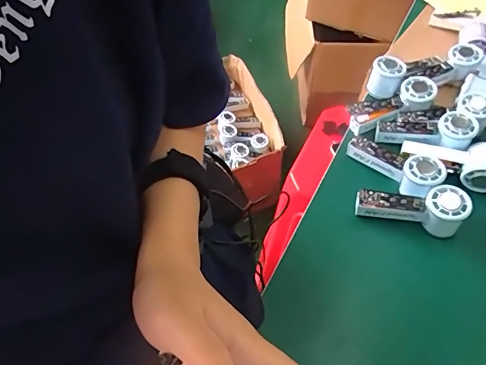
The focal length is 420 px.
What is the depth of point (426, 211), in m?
0.581
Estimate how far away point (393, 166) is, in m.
0.632
